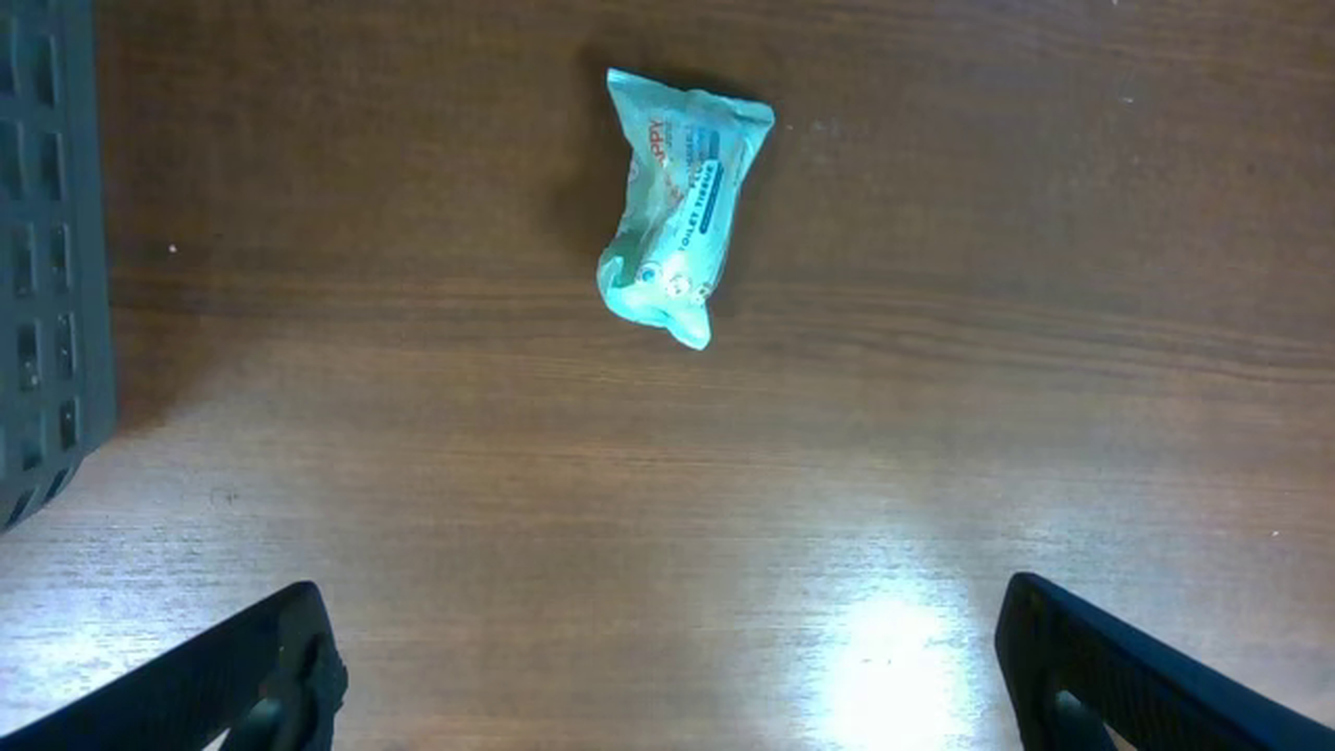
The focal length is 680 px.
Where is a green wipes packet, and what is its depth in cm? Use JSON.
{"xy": [693, 128], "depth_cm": 31.3}
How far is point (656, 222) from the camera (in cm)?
31.5
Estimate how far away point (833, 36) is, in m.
0.351
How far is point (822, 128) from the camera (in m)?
0.359
